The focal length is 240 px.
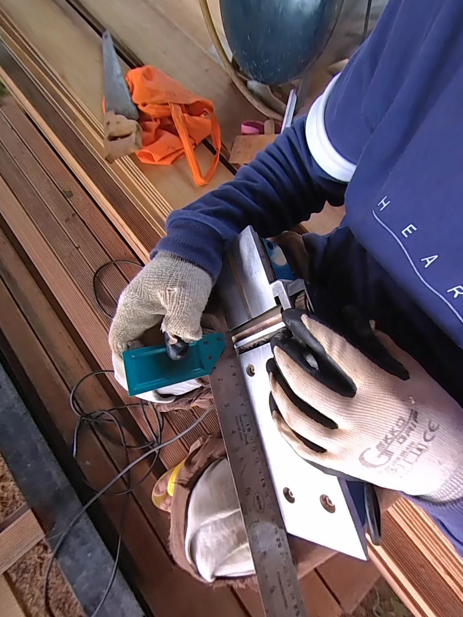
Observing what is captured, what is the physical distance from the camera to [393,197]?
7.38 inches

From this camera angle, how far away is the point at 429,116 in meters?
0.157

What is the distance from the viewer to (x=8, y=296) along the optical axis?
809mm

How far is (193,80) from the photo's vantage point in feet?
2.431

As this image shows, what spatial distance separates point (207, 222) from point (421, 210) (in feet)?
0.583

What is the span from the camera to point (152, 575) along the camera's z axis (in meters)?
0.606

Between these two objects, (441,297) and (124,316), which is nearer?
(441,297)

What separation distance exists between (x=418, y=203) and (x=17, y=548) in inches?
35.44

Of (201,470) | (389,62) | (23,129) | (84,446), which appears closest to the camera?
(389,62)

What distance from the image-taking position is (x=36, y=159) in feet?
3.277

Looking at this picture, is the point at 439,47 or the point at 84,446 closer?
the point at 439,47

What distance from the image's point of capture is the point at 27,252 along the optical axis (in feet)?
2.807

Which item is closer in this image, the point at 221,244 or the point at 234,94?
the point at 221,244

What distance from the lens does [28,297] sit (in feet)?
2.645

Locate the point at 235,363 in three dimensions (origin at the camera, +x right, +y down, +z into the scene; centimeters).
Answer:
(0.4, 5.9, 25.9)

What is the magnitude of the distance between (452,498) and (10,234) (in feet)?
4.145

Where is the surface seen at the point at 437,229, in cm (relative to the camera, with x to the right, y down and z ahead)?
(14.6, -5.6, 17.1)

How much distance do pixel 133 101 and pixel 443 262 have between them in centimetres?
77.7

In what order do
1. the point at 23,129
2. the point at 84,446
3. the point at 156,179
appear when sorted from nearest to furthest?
1. the point at 156,179
2. the point at 84,446
3. the point at 23,129

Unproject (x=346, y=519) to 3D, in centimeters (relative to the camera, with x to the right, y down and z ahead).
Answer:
(8.5, 15.7, 18.0)

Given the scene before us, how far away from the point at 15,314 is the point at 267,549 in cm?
95.9

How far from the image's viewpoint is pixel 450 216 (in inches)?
6.40

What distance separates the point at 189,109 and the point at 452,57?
0.681 metres
